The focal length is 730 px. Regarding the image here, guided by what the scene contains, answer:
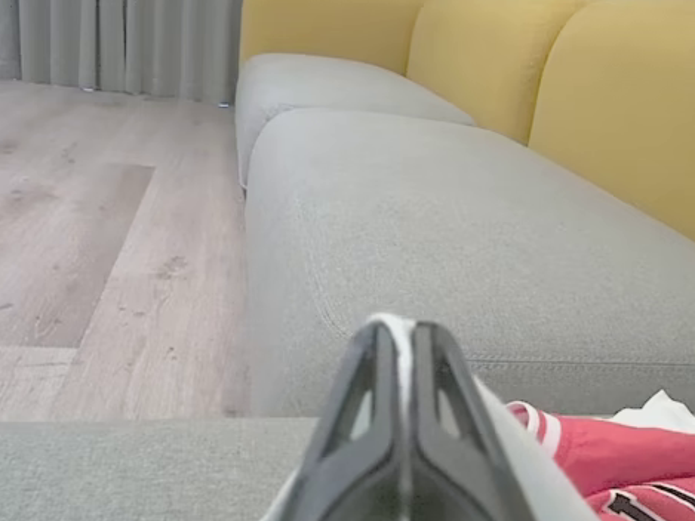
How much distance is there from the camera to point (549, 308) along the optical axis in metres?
0.627

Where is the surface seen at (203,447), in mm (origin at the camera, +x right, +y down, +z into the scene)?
(-68, 90, 350)

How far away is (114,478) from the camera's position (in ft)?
1.052

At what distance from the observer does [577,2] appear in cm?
159.1

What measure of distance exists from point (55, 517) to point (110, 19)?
343.0cm

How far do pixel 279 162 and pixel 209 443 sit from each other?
2.729 feet

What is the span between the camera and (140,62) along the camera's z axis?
3.442 meters

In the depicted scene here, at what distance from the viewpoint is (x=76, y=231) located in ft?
5.472

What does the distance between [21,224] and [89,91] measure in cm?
189.2

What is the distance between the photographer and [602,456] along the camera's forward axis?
29.2cm

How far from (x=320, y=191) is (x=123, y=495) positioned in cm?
64.4

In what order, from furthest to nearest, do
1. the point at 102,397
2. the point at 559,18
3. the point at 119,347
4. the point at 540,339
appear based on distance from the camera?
1. the point at 559,18
2. the point at 119,347
3. the point at 102,397
4. the point at 540,339

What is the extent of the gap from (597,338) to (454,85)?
1624mm

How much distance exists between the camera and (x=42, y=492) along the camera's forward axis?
31.0cm

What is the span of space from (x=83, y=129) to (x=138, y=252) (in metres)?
1.210

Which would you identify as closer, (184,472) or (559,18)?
(184,472)

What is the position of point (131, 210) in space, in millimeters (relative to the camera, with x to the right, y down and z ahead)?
(-535, -121, 1857)

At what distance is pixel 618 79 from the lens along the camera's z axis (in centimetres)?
127.4

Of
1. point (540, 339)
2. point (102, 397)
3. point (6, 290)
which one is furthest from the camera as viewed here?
point (6, 290)

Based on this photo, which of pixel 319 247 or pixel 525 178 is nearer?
pixel 319 247

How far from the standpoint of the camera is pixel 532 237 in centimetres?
76.8

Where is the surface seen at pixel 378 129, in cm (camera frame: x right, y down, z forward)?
(5.8, -23.4, 131.0)
